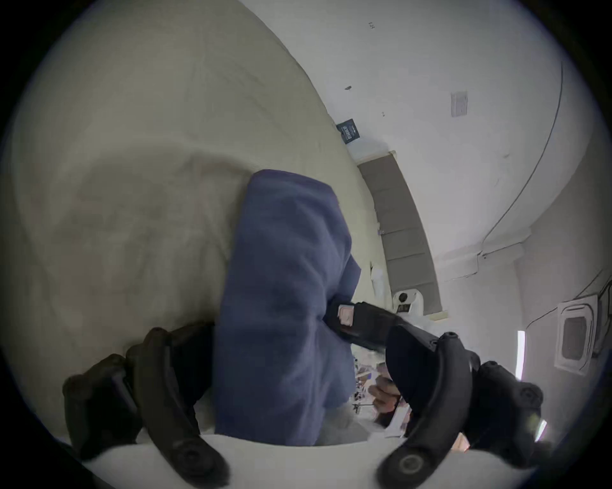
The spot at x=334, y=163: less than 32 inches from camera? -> Yes.
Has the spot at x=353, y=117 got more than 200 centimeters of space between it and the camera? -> No.
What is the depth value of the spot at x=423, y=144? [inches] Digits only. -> 44.0
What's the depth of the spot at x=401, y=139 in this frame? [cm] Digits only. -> 110.5
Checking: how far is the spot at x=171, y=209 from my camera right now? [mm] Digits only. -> 79
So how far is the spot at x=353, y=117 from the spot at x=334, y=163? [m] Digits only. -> 0.817
